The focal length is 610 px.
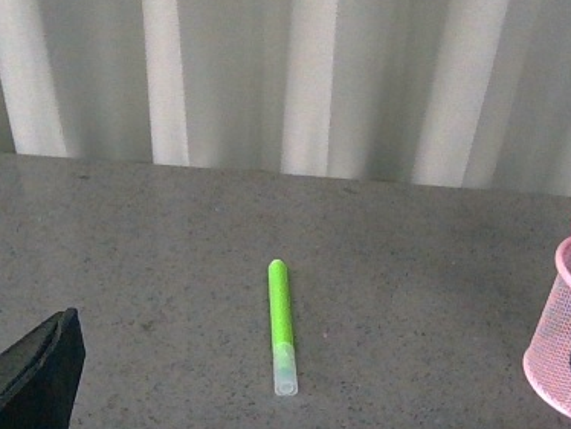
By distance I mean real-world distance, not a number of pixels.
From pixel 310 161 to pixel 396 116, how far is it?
0.342 ft

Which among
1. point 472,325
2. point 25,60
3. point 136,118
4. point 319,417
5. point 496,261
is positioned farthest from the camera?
point 136,118

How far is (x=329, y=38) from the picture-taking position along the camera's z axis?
57.7 centimetres

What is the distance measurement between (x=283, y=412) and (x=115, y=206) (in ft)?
0.979

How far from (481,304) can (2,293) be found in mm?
387

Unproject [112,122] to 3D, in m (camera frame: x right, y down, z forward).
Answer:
(-0.201, -0.106, 0.697)

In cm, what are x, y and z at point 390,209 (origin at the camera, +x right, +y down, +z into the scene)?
(10.6, -0.5, 62.6)

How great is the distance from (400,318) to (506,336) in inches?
3.17

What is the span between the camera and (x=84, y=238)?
0.549 meters

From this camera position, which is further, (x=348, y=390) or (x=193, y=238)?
(x=193, y=238)

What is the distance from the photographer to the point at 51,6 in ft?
1.937

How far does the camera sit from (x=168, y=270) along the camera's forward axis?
20.29 inches

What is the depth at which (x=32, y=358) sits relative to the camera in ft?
0.272

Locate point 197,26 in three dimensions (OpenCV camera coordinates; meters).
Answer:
(-0.086, -0.182, 0.588)

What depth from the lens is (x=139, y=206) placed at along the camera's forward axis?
1.984ft

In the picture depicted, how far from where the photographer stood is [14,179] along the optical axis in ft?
2.095

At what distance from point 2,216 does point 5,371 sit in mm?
549

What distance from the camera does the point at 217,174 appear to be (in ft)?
2.205

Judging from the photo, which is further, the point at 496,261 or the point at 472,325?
the point at 496,261

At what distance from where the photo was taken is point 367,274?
53.0cm

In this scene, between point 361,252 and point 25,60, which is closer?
point 361,252

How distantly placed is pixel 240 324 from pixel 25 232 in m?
0.234

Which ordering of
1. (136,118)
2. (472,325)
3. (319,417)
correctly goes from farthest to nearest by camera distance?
(136,118) > (472,325) > (319,417)
